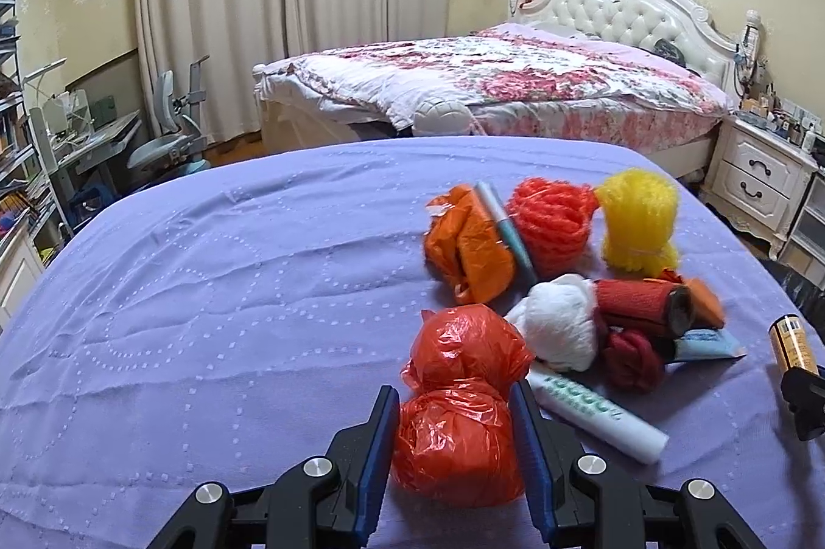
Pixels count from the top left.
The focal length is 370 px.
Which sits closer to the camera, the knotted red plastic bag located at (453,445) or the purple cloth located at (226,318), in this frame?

the knotted red plastic bag

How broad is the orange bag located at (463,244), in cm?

3.7 cm

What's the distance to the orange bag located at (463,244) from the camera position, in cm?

18.7 cm

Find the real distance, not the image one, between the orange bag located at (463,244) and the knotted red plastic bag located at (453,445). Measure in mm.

113 mm

